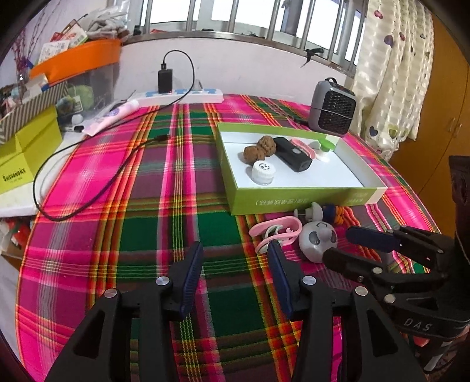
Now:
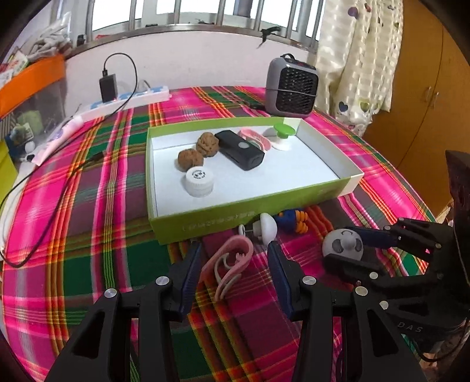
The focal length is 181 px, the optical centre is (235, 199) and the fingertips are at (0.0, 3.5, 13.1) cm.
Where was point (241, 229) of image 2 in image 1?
[296, 212]
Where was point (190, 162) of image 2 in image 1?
[255, 156]
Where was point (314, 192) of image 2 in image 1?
[348, 194]
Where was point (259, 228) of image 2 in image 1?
[310, 212]
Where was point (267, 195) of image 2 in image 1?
[318, 188]
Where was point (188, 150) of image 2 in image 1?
[254, 146]
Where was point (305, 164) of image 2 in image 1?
[341, 175]
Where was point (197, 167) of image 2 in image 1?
[262, 161]
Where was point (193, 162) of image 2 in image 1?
[258, 157]
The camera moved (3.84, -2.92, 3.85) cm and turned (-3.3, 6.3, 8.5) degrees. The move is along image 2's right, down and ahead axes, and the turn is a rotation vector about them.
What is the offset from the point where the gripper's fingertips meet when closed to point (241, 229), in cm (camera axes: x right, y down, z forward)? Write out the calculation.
Same point in image 1: (296, 212)
Lens distortion: small
Without the rotation = (296, 212) rotated by (3.3, -6.3, -8.5) degrees = (275, 194)
Shift in y = 194 − 229 = -35 px
Pixels from centre = 194 − 199 = -5 px
Depth = (focal length × move down − pixels from centre × move ahead) / shift = (181 × (-2.92) − (-5) × 3.85) / (-35) = (-528.52 − (-19.25)) / (-35) = -509.27 / (-35) = 14.6 cm
Right of the camera = (x − centre x) × depth / focal length = (241 − 235) × 14.6 / 181 = 0.5 cm
Down from the camera = (y − centre y) × depth / focal length = (229 − 199) × 14.6 / 181 = 2.4 cm
From the fingertips = (right, down, depth) − fingertips = (0.5, 2.4, 14.6) − (0.0, 3.5, 13.1) = (0.5, -1.1, 1.5) cm
If I closed now, would that point be between the fingertips? no
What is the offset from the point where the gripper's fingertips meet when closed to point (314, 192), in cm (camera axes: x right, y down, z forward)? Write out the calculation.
Same point in image 1: (348, 194)
Lens distortion: too large to triangulate
Estimated depth ≈ 16.2 cm
Right of the camera ≈ 7.6 cm
Down from the camera ≈ -0.7 cm
From the fingertips = (right, down, depth) − fingertips = (7.6, -0.7, 16.2) − (0.0, 3.5, 13.1) = (7.6, -4.2, 3.1) cm
If I closed now, would that point be between the fingertips? no
